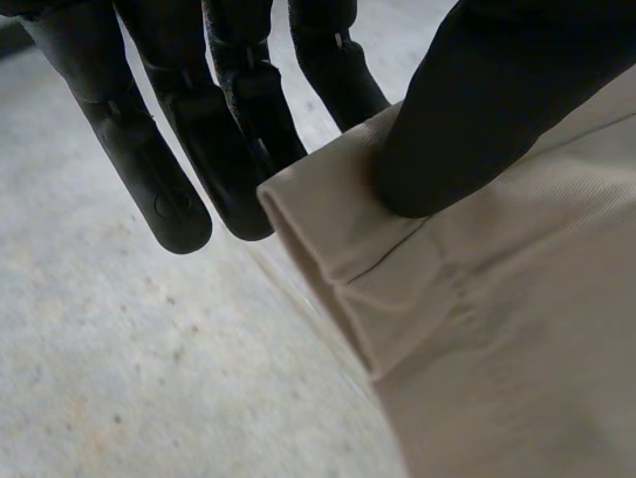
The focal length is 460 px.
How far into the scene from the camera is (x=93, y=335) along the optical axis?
2.081 feet

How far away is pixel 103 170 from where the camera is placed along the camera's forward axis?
850 mm

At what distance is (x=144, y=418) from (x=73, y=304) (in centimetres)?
22.8

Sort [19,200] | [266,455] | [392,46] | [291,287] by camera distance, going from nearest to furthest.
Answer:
[266,455]
[291,287]
[19,200]
[392,46]

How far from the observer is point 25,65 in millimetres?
1120

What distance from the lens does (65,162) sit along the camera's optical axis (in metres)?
0.875

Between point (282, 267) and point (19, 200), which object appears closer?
point (282, 267)

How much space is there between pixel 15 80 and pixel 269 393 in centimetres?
102.3

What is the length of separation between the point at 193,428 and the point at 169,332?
0.141 m

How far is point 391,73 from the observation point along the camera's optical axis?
938mm

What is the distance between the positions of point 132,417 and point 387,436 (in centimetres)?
31.0

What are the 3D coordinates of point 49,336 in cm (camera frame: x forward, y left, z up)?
(64.0, 38.4, -14.0)

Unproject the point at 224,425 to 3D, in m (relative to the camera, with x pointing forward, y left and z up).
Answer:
(0.542, 0.112, -0.224)

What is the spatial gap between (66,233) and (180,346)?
0.322 meters

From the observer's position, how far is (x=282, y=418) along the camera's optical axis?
541 mm

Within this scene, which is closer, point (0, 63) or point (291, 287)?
point (291, 287)

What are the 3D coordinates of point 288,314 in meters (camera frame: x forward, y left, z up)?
(0.625, 0.040, -0.103)

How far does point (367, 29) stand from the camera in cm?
104.9

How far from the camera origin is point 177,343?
2.018ft

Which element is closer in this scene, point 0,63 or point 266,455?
point 266,455

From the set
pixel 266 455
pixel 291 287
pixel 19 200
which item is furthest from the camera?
pixel 19 200

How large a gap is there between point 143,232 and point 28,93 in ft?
1.918

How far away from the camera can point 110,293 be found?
0.677 metres
